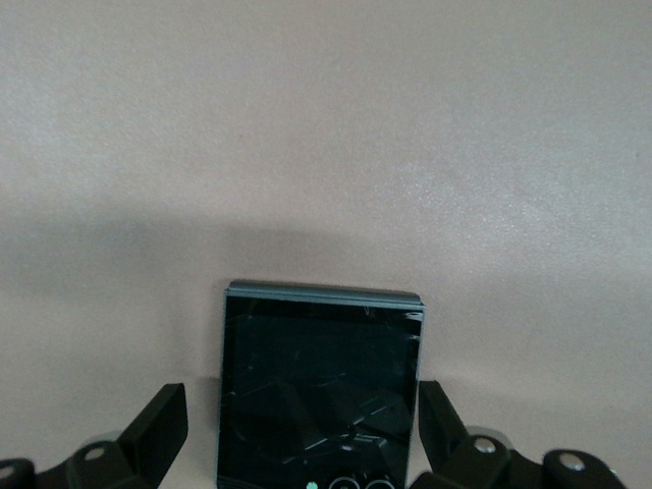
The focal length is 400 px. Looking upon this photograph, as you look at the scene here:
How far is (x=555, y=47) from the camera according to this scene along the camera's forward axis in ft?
0.488

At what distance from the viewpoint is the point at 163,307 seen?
153 millimetres

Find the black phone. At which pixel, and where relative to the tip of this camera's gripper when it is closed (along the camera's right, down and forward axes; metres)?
(321, 378), offset (0.008, -0.013, -0.024)

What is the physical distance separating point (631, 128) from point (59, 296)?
23.2cm

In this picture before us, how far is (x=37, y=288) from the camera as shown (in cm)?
15.3

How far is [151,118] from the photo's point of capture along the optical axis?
0.149 meters

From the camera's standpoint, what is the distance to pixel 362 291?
0.148 m

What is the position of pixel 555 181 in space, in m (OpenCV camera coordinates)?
(0.088, -0.025, 0.152)

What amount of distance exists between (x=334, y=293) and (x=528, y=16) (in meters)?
0.128

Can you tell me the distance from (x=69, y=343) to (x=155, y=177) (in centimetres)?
7.4

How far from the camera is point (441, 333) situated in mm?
155

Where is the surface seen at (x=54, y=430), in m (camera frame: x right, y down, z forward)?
(-0.110, 0.074, 0.156)

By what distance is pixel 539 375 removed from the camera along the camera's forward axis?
0.512 ft

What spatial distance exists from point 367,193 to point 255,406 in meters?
0.089

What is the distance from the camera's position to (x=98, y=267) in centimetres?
15.2
